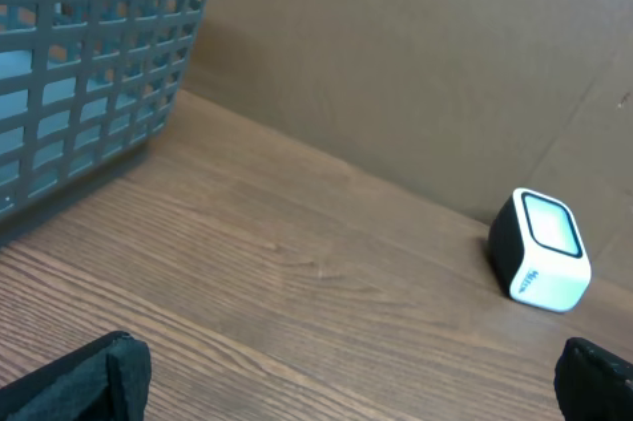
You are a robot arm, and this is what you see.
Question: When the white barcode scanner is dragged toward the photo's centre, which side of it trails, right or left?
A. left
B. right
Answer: B

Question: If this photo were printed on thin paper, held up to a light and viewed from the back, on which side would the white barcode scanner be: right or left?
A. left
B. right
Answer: A

